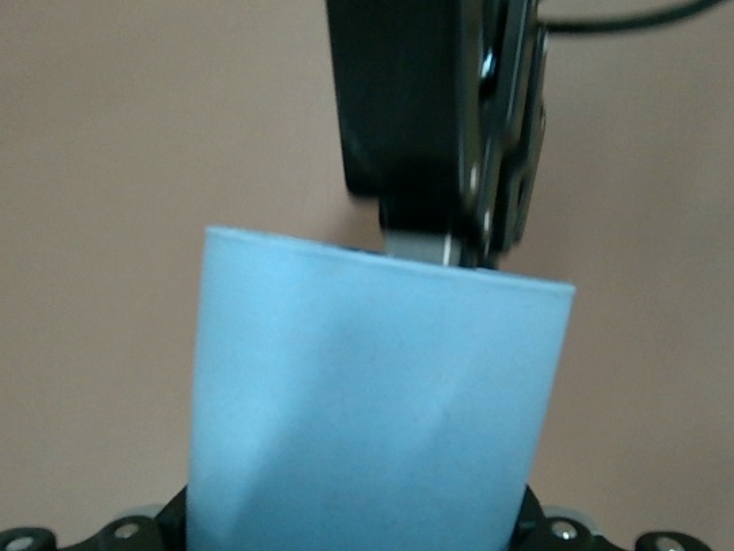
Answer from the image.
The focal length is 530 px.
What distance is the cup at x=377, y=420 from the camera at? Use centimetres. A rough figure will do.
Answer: 10 centimetres.
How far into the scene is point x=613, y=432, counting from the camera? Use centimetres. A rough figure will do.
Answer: 46 centimetres.
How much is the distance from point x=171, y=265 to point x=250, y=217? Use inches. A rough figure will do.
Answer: 3 inches.
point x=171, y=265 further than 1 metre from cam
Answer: No.
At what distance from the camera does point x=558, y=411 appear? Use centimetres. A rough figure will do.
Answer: 46 centimetres.
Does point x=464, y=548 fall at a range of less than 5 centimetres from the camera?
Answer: No.
